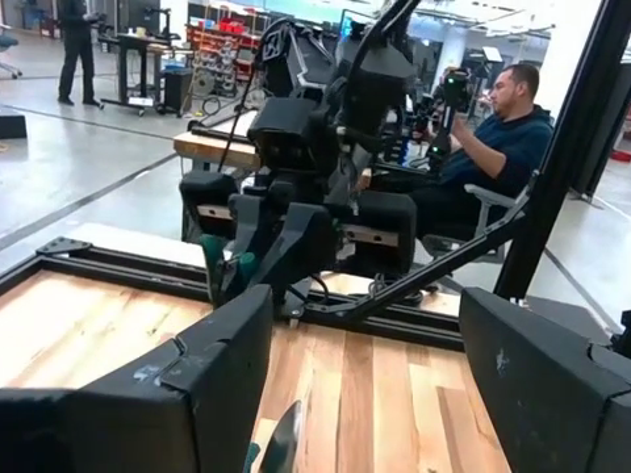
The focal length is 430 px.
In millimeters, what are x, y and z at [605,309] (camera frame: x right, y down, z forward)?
(1731, 436, 2447)

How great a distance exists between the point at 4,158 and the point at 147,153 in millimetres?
1040

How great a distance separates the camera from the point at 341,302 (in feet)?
2.30

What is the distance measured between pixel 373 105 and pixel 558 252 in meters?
3.30

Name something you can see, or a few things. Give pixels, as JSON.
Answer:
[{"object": "seated person", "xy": [500, 132]}]

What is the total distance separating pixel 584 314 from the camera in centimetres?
235.9

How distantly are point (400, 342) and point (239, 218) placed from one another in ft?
1.42

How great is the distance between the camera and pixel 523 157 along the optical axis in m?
1.60

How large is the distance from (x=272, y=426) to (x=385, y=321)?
0.26 metres

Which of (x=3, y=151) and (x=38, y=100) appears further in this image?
(x=38, y=100)

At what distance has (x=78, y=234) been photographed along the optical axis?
2.549ft

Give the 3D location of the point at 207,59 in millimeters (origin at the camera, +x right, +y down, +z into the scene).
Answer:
(-1164, -1905, 4630)

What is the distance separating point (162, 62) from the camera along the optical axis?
486.5 cm

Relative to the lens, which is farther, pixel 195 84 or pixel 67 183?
pixel 195 84

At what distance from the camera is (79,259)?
0.71 m

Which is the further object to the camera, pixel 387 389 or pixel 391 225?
pixel 387 389

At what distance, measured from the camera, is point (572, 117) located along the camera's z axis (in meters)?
0.52

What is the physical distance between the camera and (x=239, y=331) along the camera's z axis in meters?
0.08
